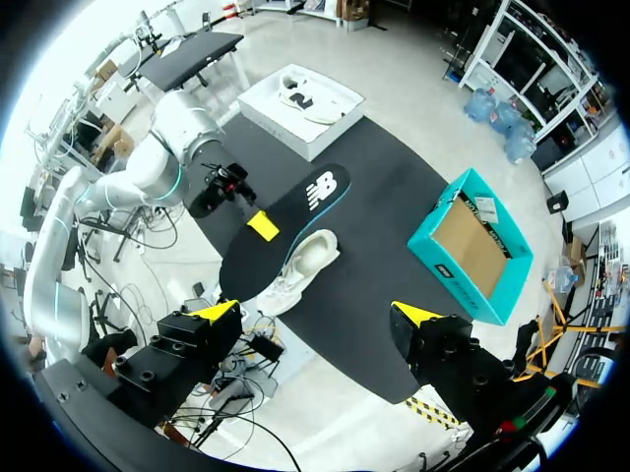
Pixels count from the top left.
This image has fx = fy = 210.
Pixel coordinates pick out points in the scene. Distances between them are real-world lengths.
Euclidean distance the spot at pixel (457,212) to the spot at pixel (197,206)	0.737m
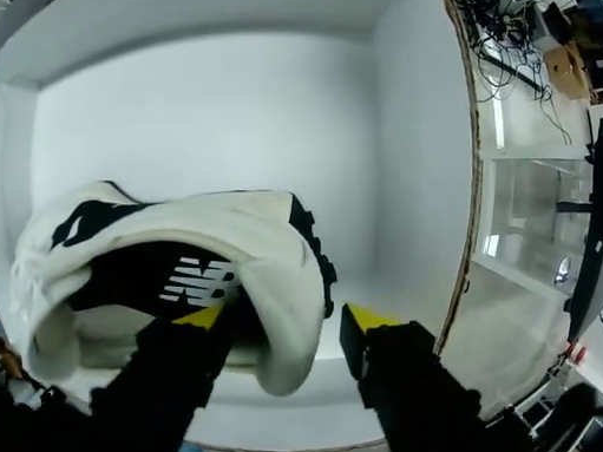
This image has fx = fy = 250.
Euclidean distance the spot at pixel (453,341) to the spot at pixel (123,123)	1.725m
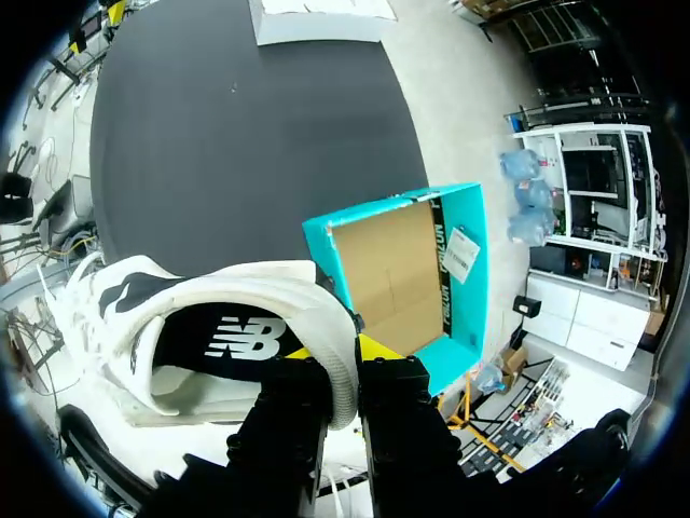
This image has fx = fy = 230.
Euclidean distance the spot at pixel (478,278) to the spot at pixel (440,316)	0.190m
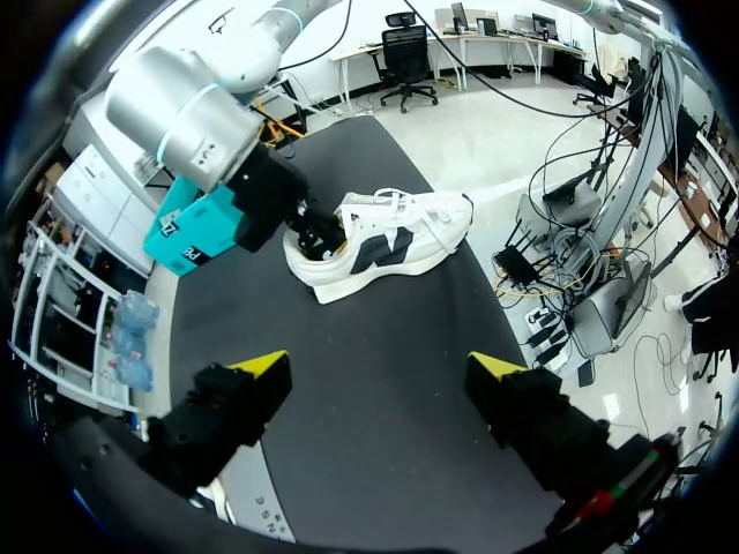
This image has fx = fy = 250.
Euclidean distance the spot at pixel (468,75) to the spot at pixel (335,140)	3.342m
